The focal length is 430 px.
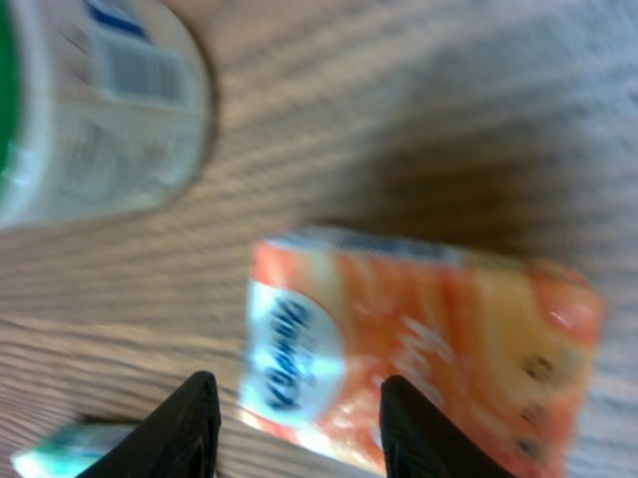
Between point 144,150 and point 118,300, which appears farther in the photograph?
point 118,300

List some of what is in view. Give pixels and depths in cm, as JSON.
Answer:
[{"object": "orange box", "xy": [440, 347], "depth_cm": 9.1}]

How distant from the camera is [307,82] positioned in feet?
0.394

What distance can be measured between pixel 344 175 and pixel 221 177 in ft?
0.135

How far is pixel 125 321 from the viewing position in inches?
6.45

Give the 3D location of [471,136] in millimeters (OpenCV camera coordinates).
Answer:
(37, -25, 107)

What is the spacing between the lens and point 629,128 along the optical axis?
9.5 centimetres

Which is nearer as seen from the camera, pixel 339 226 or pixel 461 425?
pixel 461 425

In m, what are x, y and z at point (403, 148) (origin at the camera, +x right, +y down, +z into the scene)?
(0.022, -0.024, 0.114)

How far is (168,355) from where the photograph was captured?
15.8 centimetres

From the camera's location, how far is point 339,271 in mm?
97

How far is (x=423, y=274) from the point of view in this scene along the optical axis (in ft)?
0.301

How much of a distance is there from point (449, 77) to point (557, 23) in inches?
0.97

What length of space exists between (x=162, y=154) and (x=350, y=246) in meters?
0.056

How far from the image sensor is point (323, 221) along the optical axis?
4.95 inches

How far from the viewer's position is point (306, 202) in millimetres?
127

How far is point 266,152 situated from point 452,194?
55 mm

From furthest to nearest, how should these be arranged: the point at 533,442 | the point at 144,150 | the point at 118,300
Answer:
1. the point at 118,300
2. the point at 144,150
3. the point at 533,442
